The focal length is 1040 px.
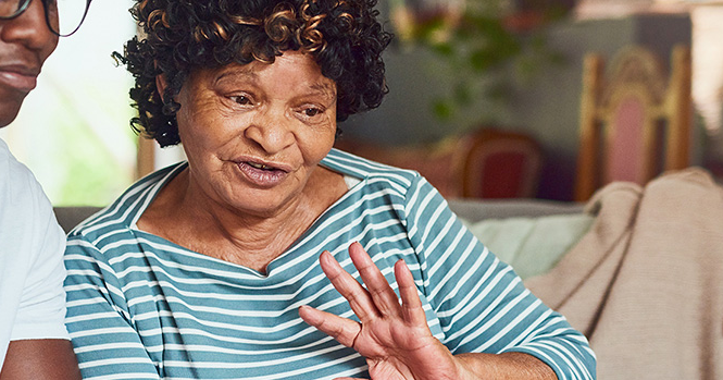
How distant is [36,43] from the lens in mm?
1027

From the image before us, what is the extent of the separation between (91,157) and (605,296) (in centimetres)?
412

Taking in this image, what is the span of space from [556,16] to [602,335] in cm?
319

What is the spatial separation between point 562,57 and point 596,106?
542 millimetres

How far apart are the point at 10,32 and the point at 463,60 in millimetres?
4162

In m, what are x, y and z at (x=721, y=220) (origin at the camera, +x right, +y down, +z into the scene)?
(0.65, 0.06, 1.93)

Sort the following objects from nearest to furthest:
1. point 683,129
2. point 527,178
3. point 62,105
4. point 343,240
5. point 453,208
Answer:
point 343,240, point 453,208, point 683,129, point 527,178, point 62,105

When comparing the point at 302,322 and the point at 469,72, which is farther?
the point at 469,72

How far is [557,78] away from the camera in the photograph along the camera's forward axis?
470 centimetres

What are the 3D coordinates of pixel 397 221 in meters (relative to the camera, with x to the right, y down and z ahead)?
(0.05, 0.04, 1.41)

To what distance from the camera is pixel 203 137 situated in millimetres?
1275

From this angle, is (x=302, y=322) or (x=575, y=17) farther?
(x=575, y=17)

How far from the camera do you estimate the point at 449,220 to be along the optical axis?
4.71 ft

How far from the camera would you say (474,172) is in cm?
439

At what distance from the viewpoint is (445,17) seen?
210 inches

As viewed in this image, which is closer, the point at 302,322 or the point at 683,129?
the point at 302,322

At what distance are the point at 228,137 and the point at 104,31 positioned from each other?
14.1 ft

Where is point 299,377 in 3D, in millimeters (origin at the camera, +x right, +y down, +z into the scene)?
(-79, 239, 1320)

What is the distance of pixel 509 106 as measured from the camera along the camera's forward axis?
5.01 m

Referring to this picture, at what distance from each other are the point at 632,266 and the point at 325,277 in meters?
0.72

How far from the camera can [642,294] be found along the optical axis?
183cm

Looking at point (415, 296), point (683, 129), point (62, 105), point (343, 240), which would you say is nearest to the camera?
point (415, 296)

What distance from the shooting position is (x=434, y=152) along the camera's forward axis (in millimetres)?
5020
